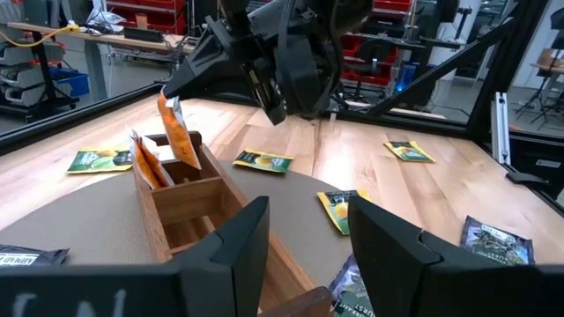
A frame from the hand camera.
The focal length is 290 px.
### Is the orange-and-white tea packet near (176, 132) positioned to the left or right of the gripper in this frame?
left

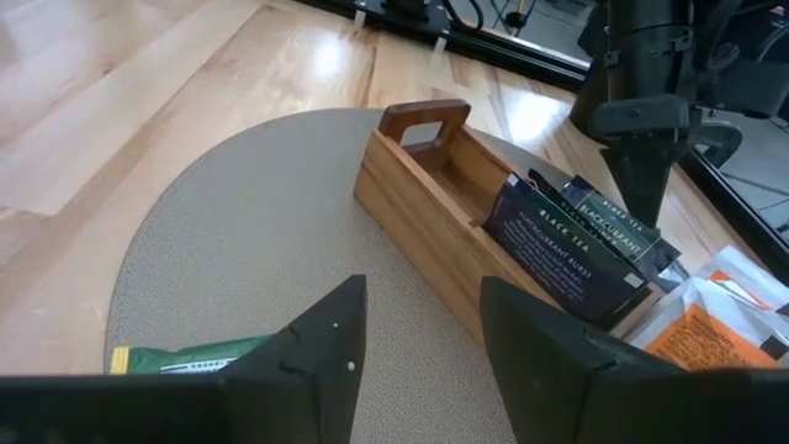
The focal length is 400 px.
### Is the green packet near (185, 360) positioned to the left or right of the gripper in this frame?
left

